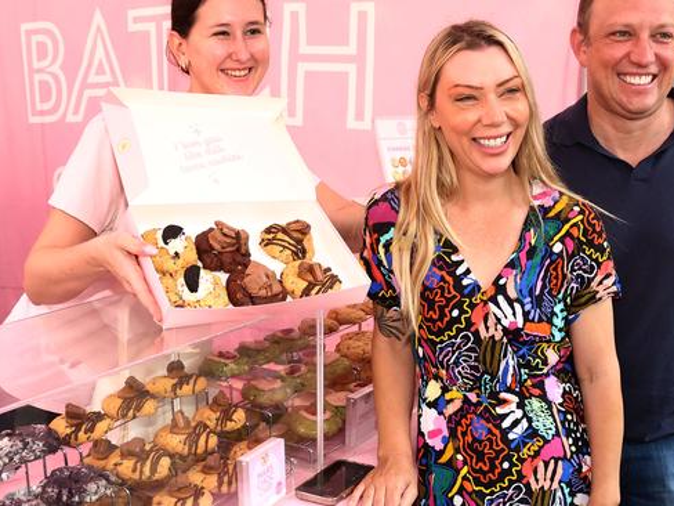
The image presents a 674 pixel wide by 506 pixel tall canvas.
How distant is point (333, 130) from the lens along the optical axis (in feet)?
11.4

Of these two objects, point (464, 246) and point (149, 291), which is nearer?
point (149, 291)

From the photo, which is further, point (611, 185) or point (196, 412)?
point (611, 185)

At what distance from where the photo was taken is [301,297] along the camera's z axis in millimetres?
1464

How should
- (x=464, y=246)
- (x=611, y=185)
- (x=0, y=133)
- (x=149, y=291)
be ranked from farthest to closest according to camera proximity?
1. (x=0, y=133)
2. (x=611, y=185)
3. (x=464, y=246)
4. (x=149, y=291)

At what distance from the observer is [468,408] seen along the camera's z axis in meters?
1.56

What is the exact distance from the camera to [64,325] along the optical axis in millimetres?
1623

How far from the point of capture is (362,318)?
2055mm

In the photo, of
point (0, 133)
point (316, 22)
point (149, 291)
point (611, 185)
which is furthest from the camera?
point (0, 133)

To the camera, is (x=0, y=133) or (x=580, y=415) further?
(x=0, y=133)

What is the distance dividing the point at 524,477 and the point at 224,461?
1.88 feet

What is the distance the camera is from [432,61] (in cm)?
161

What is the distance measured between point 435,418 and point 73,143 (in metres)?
3.19

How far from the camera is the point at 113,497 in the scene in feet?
4.44

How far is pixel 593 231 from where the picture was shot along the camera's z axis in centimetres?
158

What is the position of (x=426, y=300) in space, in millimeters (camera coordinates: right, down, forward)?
(177, 95, 1587)

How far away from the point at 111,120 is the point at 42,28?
294 centimetres

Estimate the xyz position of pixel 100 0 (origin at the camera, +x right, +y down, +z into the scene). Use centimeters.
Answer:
(-117, -125, 391)

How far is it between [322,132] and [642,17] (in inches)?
67.8

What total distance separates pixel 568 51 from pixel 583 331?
1.67 meters

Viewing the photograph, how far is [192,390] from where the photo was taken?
5.03 ft

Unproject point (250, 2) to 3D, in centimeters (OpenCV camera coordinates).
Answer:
(-21, -60, 191)

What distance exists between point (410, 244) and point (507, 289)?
0.21 m
